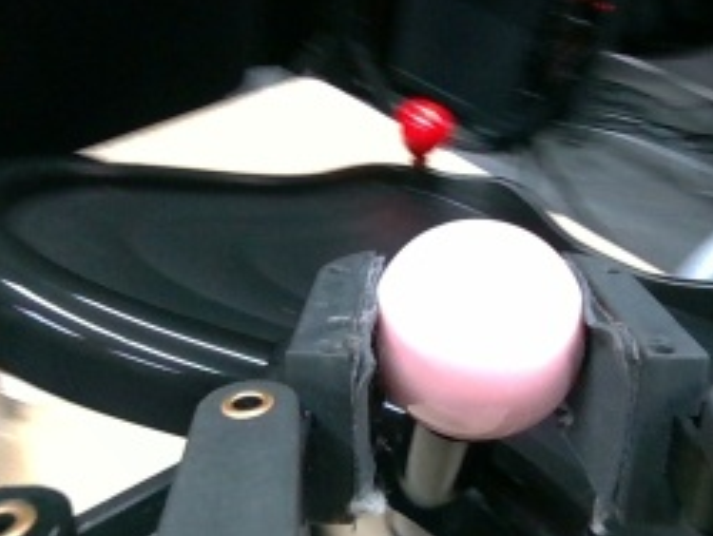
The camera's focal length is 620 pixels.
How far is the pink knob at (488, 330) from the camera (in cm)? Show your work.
Real size ≈ 2.8 cm
Edges: (380, 330), (583, 330)
Size in the image = 583 - 380 = 203 px
Depth = focal length × real size / size in the image = 620 × 2.8 / 203 = 8.6 cm
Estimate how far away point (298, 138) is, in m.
0.57
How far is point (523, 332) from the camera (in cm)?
8.2
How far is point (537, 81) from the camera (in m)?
1.76
